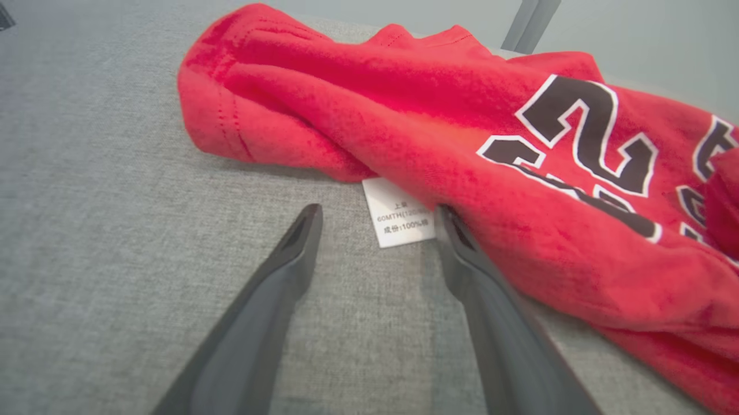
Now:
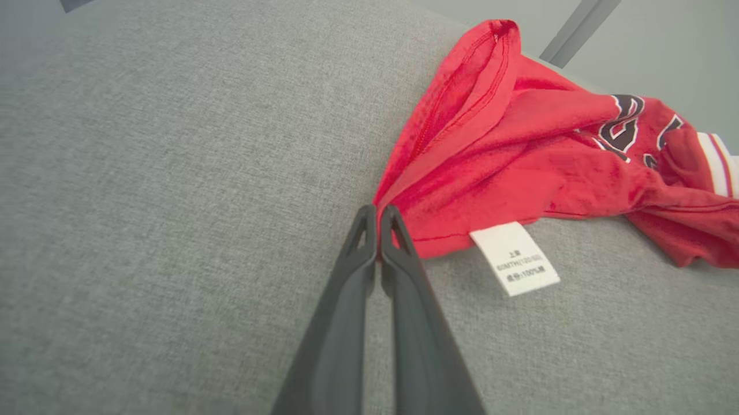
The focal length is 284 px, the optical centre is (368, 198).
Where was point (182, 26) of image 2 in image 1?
out of view
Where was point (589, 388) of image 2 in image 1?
out of view
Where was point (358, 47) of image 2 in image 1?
[139, 131]
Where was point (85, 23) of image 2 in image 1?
out of view
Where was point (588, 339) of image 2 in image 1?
out of view
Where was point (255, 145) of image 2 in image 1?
out of view
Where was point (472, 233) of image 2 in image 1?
moved
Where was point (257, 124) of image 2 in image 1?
out of view
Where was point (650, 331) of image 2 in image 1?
out of view
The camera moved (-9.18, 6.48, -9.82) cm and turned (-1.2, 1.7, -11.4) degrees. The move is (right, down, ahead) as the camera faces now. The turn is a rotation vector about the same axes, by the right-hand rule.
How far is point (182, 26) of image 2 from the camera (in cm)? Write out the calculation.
In image 1: out of view, so can't triangulate
Estimated depth ≈ 18.4 cm
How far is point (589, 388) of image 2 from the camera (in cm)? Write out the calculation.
In image 1: out of view, so can't triangulate
Estimated depth ≈ 12.6 cm
